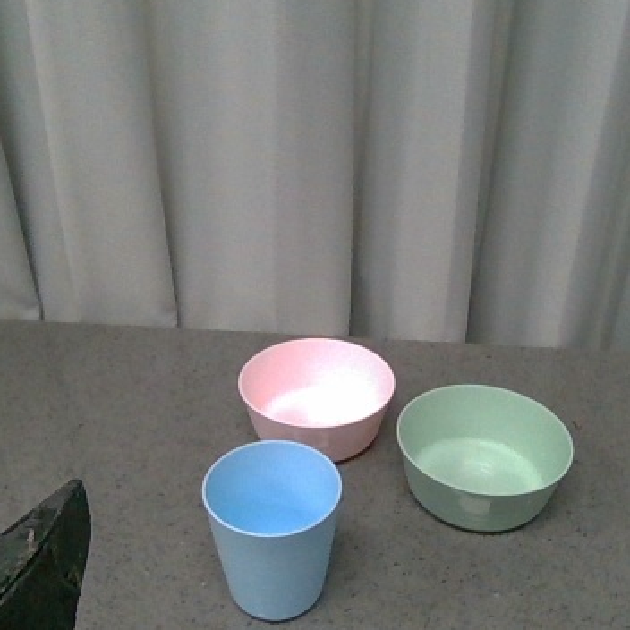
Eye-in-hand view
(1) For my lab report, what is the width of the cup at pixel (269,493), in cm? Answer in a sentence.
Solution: The cup at pixel (269,493) is approximately 6.5 centimetres in width.
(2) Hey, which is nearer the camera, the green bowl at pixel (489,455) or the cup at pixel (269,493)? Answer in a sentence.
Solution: Of the green bowl at pixel (489,455) and the cup at pixel (269,493), nearest the camera position is the cup.
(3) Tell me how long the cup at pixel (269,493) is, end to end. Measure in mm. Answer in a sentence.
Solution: A ruler laid along the cup at pixel (269,493) would read about 102 millimetres.
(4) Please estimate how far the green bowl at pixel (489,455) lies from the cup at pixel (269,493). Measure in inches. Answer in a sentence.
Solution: The 3D distance between the green bowl at pixel (489,455) and the cup at pixel (269,493) comes to 7.3 inches.
